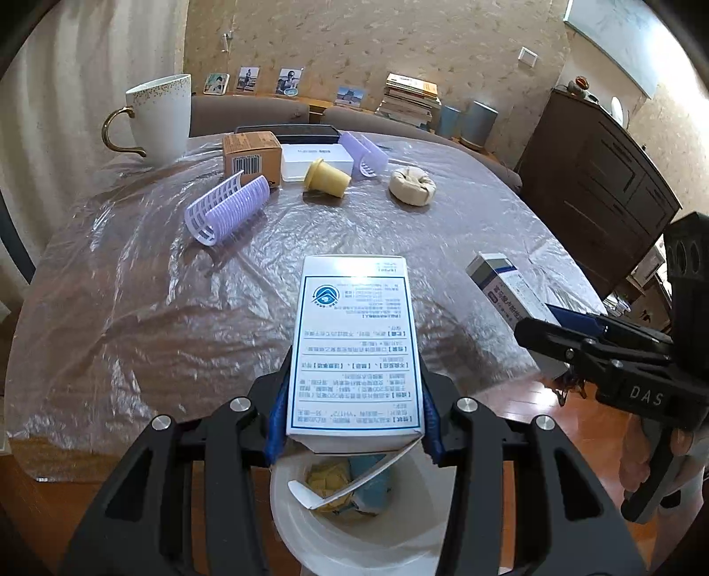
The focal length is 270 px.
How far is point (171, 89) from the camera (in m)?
0.189
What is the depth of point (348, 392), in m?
0.082
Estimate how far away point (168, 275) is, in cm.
16.9
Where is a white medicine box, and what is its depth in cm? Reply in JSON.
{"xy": [355, 398], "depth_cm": 8.1}
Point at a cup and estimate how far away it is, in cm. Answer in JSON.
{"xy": [158, 107], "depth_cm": 19.4}
